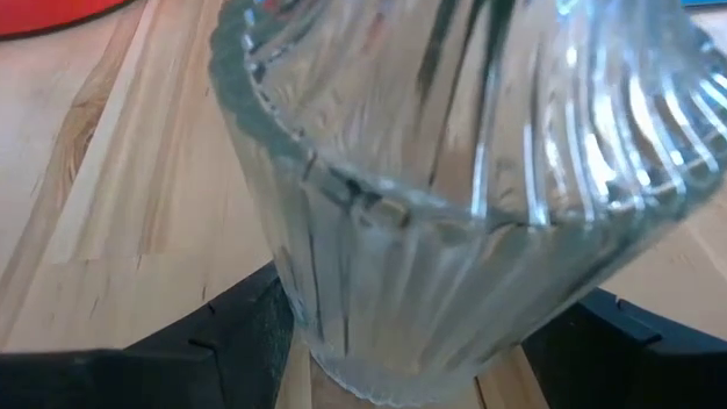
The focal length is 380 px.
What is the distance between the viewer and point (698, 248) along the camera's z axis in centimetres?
10.9

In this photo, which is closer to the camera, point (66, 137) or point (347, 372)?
point (347, 372)

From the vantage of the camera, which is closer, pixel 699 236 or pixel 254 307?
pixel 254 307

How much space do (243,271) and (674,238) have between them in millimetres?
128

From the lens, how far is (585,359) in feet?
0.233

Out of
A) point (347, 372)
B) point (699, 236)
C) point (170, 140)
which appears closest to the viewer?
point (347, 372)

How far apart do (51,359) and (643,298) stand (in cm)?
12.6

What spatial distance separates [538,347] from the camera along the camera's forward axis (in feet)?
0.285

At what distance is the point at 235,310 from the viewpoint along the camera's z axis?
0.234 feet

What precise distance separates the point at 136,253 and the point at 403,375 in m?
0.083

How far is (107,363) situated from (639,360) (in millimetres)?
73

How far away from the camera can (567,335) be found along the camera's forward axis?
0.250ft

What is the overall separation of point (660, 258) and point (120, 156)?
175 mm

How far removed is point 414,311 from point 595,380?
3.7 cm

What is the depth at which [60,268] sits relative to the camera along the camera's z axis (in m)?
0.108

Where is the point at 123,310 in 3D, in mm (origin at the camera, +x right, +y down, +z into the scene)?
(-64, 28, 101)

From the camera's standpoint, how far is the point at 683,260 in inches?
4.23

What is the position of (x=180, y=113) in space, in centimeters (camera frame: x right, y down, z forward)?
(-6.8, -3.4, 14.1)

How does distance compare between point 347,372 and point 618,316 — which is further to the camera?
point 347,372

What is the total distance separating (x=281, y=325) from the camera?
8.7 cm

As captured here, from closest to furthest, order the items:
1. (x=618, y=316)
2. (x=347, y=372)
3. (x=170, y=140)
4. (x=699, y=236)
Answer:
(x=618, y=316) < (x=347, y=372) < (x=699, y=236) < (x=170, y=140)

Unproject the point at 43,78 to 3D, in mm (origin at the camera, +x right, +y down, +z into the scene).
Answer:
(-129, -51, 153)

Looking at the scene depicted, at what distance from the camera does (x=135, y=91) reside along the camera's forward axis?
0.485 ft
